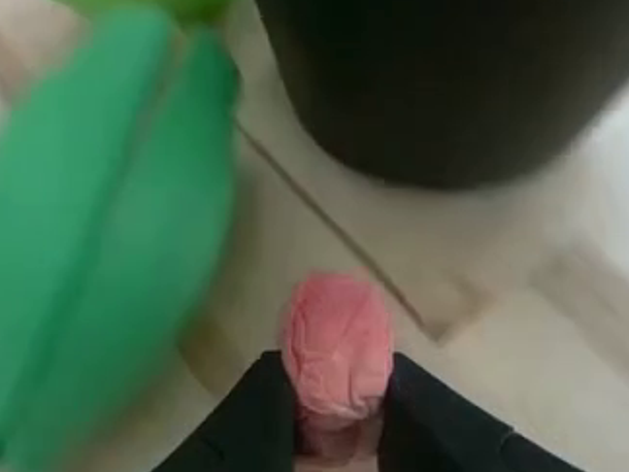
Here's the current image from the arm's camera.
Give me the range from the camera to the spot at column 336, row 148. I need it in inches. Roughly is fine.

6 in from the camera.

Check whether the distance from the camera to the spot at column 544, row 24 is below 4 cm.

no

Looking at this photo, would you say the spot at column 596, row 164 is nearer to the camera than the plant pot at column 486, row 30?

no

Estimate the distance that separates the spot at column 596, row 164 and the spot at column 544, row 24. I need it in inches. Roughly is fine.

I'd say 3 in.

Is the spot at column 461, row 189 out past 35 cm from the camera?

no

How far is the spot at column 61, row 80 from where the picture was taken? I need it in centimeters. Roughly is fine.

It's roughly 11 cm from the lens.

